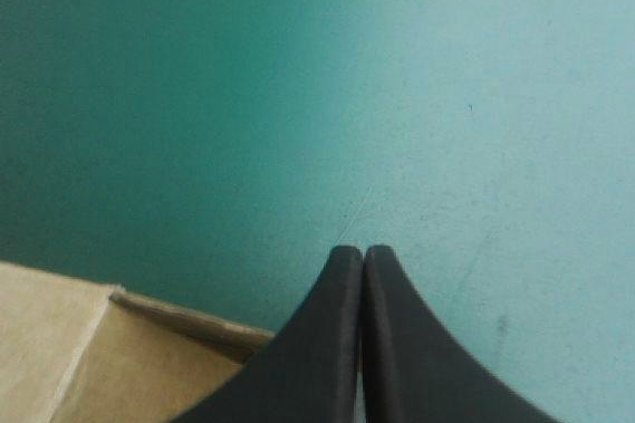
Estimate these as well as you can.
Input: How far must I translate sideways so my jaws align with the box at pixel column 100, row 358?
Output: Around 0.162 m left.
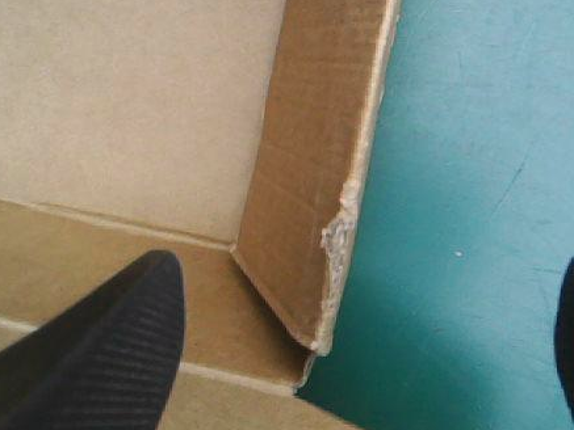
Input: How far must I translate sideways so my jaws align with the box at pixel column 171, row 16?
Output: Around 0.088 m left.
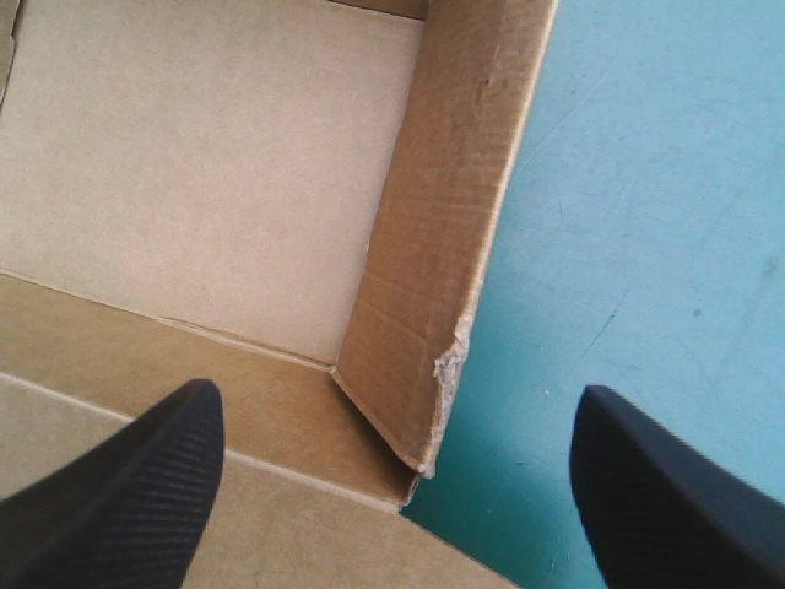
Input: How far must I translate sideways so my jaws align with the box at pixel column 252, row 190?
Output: Around 0.070 m left.
